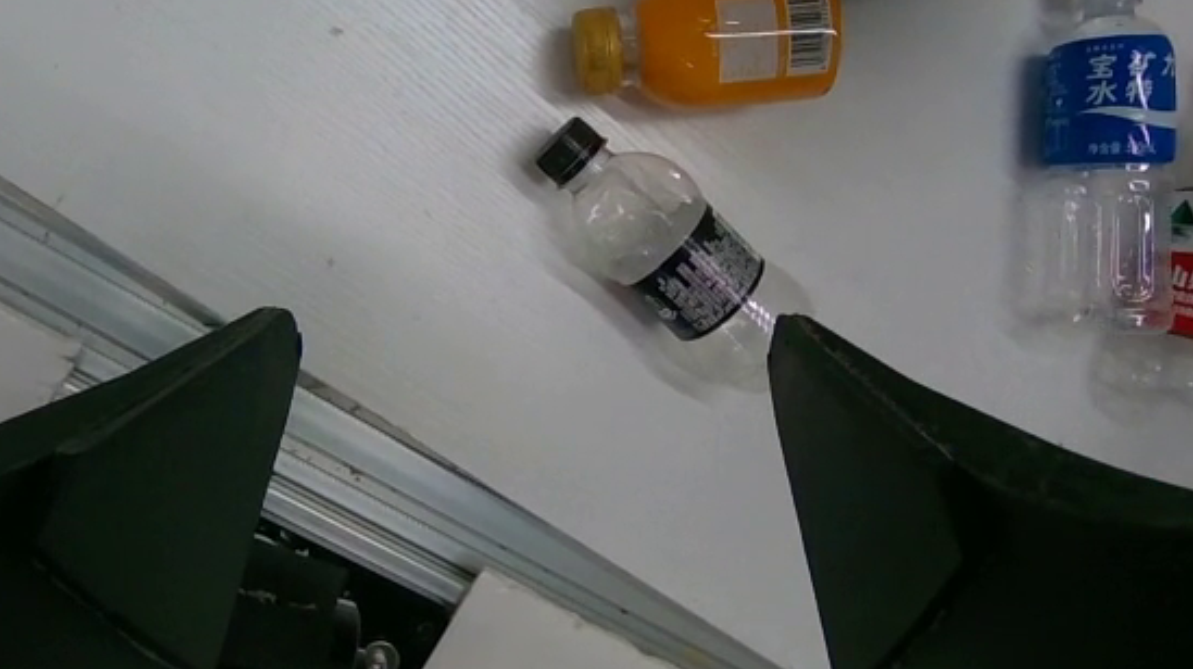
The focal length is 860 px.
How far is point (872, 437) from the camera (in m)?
0.10
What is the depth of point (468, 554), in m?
0.41
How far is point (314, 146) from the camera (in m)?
0.38
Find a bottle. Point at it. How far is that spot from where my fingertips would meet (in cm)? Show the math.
Where the fingertips would meet: at (528, 330), depth ≈ 14.9 cm
Bottle: at (746, 35), depth ≈ 37.2 cm
Forward = object depth - fingertip depth = 37.2 - 14.9 = 22.3 cm
Right of the fingertips ≈ 8.7 cm
Down from the fingertips ≈ -10.3 cm
Straight-line distance = sqrt(forward^2 + right^2 + down^2) = sqrt(22.3^2 + 8.7^2 + (-10.3)^2) = 26.1 cm
